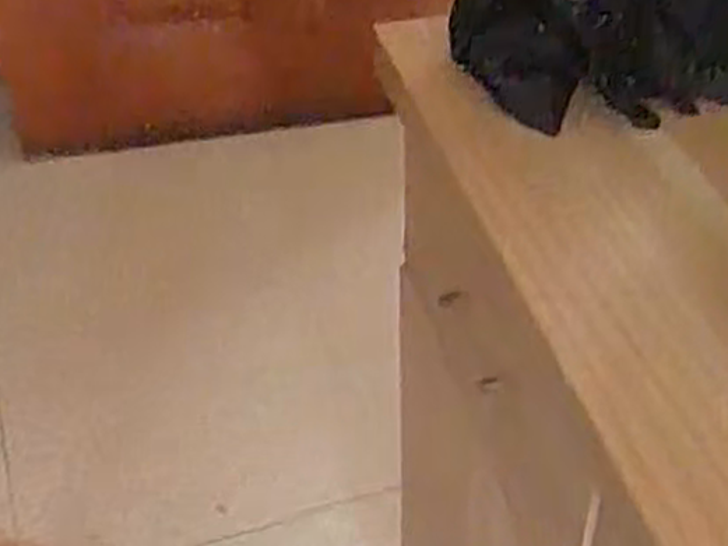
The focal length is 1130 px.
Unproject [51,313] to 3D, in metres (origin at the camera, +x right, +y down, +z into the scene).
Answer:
(-0.560, 0.073, 2.053)

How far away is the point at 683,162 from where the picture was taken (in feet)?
1.663

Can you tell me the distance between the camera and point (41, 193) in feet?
6.530

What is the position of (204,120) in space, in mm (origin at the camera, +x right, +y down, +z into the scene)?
(-267, -256, 1927)

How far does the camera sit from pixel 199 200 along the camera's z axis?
1.928m

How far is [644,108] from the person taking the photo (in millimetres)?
530

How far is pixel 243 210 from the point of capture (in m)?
1.909

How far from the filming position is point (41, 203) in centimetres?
199.7

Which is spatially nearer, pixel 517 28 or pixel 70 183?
pixel 517 28

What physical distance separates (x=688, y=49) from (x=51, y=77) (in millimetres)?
1550

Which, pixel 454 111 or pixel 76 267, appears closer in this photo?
pixel 454 111

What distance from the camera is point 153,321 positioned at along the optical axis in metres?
2.014

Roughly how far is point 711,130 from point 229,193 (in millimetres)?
1433

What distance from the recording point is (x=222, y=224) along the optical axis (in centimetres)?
193.3

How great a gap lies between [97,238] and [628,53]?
5.206 feet

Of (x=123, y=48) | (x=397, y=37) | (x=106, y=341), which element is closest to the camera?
(x=397, y=37)

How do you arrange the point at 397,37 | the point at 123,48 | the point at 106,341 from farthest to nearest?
1. the point at 106,341
2. the point at 123,48
3. the point at 397,37

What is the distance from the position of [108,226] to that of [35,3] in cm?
38.6

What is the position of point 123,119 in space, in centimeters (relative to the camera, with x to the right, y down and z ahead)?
(-40.2, -25.7, 192.8)

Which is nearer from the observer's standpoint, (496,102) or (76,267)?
(496,102)

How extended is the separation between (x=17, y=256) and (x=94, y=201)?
0.597 feet

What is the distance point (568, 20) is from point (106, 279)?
62.79 inches

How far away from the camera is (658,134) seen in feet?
1.711
